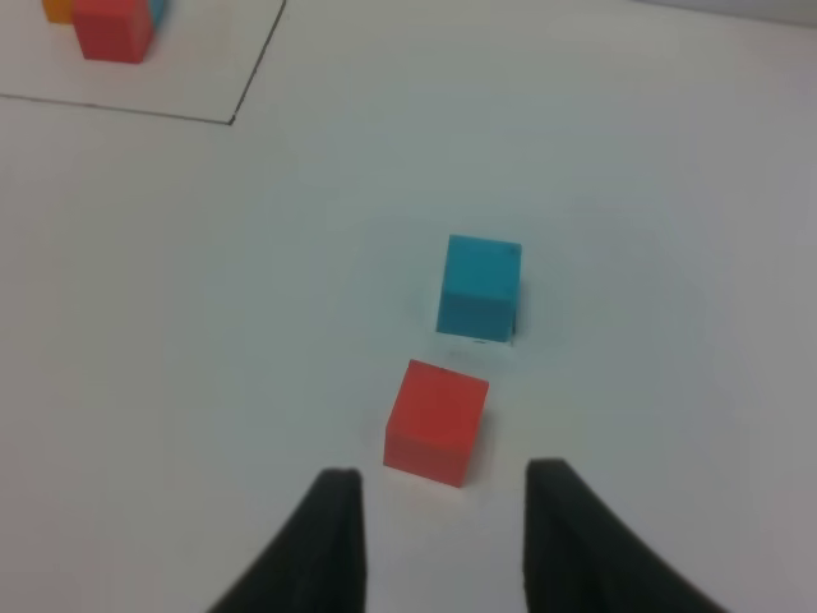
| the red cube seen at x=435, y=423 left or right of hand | Right |
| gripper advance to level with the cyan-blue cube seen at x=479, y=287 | 281 millimeters |
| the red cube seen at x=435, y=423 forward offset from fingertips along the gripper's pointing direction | 214 millimeters |
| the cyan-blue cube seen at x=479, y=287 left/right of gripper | Right |
